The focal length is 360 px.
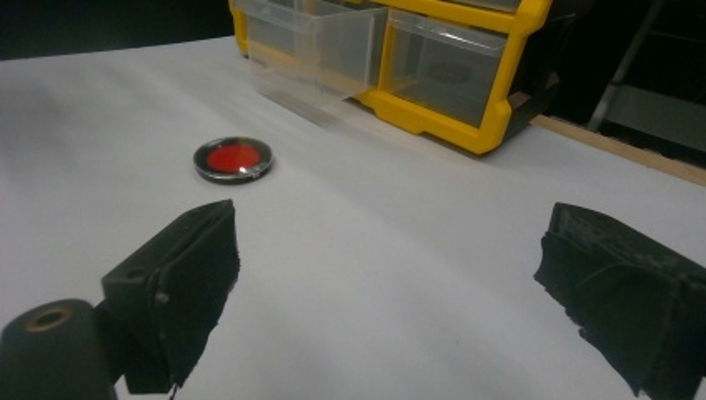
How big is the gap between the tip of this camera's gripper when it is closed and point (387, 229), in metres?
0.137

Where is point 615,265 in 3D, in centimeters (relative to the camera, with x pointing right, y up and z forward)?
(5.0, -1.3, 6.8)

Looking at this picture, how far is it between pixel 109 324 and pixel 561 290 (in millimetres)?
92

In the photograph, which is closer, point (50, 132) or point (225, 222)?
point (225, 222)

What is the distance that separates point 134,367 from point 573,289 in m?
0.089

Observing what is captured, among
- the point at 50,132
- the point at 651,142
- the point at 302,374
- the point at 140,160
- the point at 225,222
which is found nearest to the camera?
the point at 225,222

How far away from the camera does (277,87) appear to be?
14.91 inches

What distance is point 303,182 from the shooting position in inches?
11.20

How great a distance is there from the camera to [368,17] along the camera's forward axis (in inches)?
12.91

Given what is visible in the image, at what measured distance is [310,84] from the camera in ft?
1.094

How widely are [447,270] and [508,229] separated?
0.070m

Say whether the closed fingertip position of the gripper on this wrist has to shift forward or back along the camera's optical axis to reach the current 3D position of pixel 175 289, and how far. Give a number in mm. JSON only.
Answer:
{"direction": "back", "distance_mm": 48}

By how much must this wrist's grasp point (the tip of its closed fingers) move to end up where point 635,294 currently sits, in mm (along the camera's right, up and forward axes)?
(42, -10, -48)

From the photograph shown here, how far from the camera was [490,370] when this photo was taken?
17.2 centimetres

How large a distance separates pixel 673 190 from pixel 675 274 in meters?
0.350

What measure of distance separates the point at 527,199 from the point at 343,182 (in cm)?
14.9

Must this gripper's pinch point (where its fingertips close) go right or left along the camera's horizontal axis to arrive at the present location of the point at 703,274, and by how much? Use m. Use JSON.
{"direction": "right", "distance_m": 0.048}

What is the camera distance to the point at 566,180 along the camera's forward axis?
1.047ft

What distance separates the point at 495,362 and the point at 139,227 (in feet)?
0.726

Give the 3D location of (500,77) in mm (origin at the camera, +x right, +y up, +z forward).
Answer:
(118, 97, 288)

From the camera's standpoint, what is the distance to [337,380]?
0.162m

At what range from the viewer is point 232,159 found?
0.288 metres

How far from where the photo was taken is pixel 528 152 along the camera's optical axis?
357 millimetres

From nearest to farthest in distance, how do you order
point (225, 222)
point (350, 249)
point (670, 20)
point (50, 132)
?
1. point (225, 222)
2. point (350, 249)
3. point (50, 132)
4. point (670, 20)

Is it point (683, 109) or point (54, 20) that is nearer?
point (54, 20)

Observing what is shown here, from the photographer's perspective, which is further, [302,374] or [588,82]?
[588,82]

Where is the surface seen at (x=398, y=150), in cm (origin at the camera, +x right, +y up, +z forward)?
(4.3, 4.5, 33.8)
